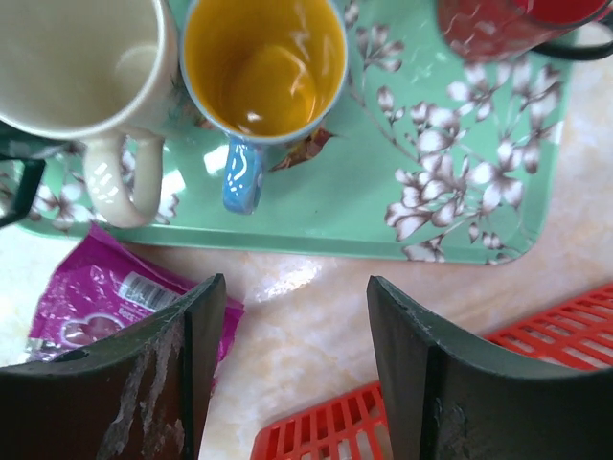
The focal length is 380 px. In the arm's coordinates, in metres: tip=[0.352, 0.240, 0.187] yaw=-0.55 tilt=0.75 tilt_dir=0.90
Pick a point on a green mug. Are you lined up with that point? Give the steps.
Green mug: pixel (29, 149)
Going straight down, the gripper lands at: (276, 231)
Gap right in the picture ≈ -0.158 m
Gap up in the picture ≈ 0.060 m
Picture right, in the arm's axes = (cos(yaw), sin(yaw)) = (cos(-0.55), sin(-0.55)) = (0.853, -0.523)
Picture up, in the arm's axes = (-sin(yaw), cos(yaw)) = (0.523, 0.853)
Move = gap right × picture right + gap up × picture up = -0.158 × (0.853, -0.523) + 0.060 × (0.523, 0.853) = (-0.103, 0.134) m
Target = tip + move = (0.352, 0.240) + (-0.103, 0.134) = (0.249, 0.374) m
Distance to move = √((-0.103)² + 0.134²) = 0.169 m
Lined up (within 0.02 m)? 0.169 ≥ 0.02, so no
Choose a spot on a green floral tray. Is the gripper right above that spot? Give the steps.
Green floral tray: pixel (428, 165)
Going straight down, the gripper lands at: (276, 231)
Gap right in the picture ≈ 0.129 m
Gap up in the picture ≈ 0.058 m
Picture right, in the arm's axes = (cos(yaw), sin(yaw)) = (cos(-0.55), sin(-0.55)) = (0.853, -0.523)
Picture up, in the arm's axes = (-sin(yaw), cos(yaw)) = (0.523, 0.853)
Move = gap right × picture right + gap up × picture up = 0.129 × (0.853, -0.523) + 0.058 × (0.523, 0.853) = (0.140, -0.018) m
Target = tip + move = (0.352, 0.240) + (0.140, -0.018) = (0.492, 0.222) m
Distance to move = √(0.140² + (-0.018)²) = 0.141 m
Lined up (within 0.02 m)? 0.141 ≥ 0.02, so no
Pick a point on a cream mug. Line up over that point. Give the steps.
Cream mug: pixel (90, 76)
Going straight down, the gripper lands at: (276, 231)
Gap right in the picture ≈ -0.124 m
Gap up in the picture ≈ 0.108 m
Picture right, in the arm's axes = (cos(yaw), sin(yaw)) = (cos(-0.55), sin(-0.55)) = (0.853, -0.523)
Picture up, in the arm's axes = (-sin(yaw), cos(yaw)) = (0.523, 0.853)
Move = gap right × picture right + gap up × picture up = -0.124 × (0.853, -0.523) + 0.108 × (0.523, 0.853) = (-0.049, 0.157) m
Target = tip + move = (0.352, 0.240) + (-0.049, 0.157) = (0.303, 0.397) m
Distance to move = √((-0.049)² + 0.157²) = 0.164 m
Lined up already (within 0.02 m)? 0.164 ≥ 0.02, so no
